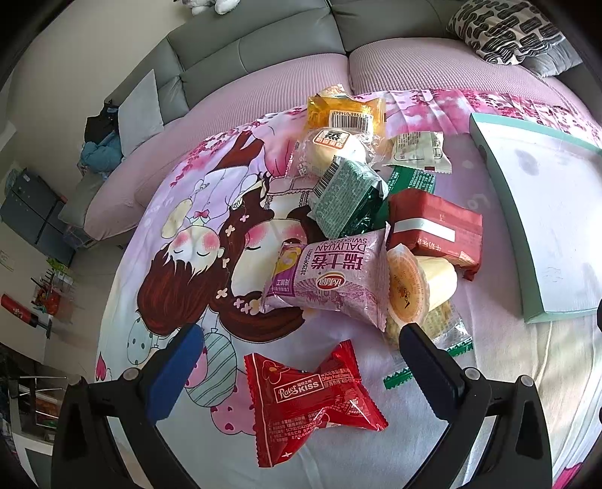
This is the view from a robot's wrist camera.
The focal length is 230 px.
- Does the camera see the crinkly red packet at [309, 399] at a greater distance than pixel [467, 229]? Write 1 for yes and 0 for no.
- 0
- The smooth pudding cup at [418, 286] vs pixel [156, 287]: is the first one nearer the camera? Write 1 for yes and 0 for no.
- 1
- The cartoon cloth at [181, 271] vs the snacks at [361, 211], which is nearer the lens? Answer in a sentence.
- Between the cartoon cloth at [181, 271] and the snacks at [361, 211], the one that comes first in depth is the snacks.
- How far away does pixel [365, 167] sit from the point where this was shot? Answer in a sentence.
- From the viewpoint of this photo, pixel [365, 167] is 16.3 cm away.
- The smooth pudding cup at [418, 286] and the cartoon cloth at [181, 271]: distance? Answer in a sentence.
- The direct distance between the smooth pudding cup at [418, 286] and the cartoon cloth at [181, 271] works out to 24.9 cm.
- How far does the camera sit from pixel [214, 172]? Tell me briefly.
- Pixel [214, 172] has a depth from the camera of 31.8 cm.
